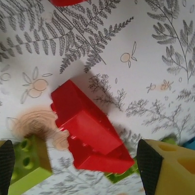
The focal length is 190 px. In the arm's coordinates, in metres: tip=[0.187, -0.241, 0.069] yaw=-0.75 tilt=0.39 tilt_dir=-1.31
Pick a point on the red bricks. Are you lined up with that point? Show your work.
Red bricks: pixel (91, 130)
Where the gripper would land: (49, 83)
Offset right in the picture ~ 0.020 m
Offset up in the picture ~ -0.023 m
Picture right, in the arm's axes = (cos(yaw), sin(yaw)) = (cos(-0.75), sin(-0.75)) = (0.732, -0.682)
Picture up, in the arm's axes = (-sin(yaw), cos(yaw)) = (0.682, 0.732)
Move = offset right * picture right + offset up * picture up = 0.020 * (0.732, -0.682) + (-0.023) * (0.682, 0.732) = (-0.001, -0.030) m
Target = tip + move = (0.187, -0.241) + (-0.001, -0.030) = (0.186, -0.271) m
Distance to move = sqrt((-0.001)**2 + (-0.030)**2) = 0.030 m
Lined up (within 0.02 m)? 0.030 >= 0.02, so no
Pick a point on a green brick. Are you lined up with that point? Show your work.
Green brick: pixel (29, 161)
Where the gripper would land: (49, 83)
Offset right in the picture ~ -0.027 m
Offset up in the picture ~ -0.056 m
Picture right, in the arm's axes = (cos(yaw), sin(yaw)) = (cos(-0.75), sin(-0.75)) = (0.732, -0.682)
Picture up, in the arm's axes = (-sin(yaw), cos(yaw)) = (0.682, 0.732)
Move = offset right * picture right + offset up * picture up = -0.027 * (0.732, -0.682) + (-0.056) * (0.682, 0.732) = (-0.058, -0.023) m
Target = tip + move = (0.187, -0.241) + (-0.058, -0.023) = (0.129, -0.264) m
Distance to move = sqrt((-0.058)**2 + (-0.023)**2) = 0.062 m
Lined up (within 0.02 m)? 0.062 >= 0.02, so no
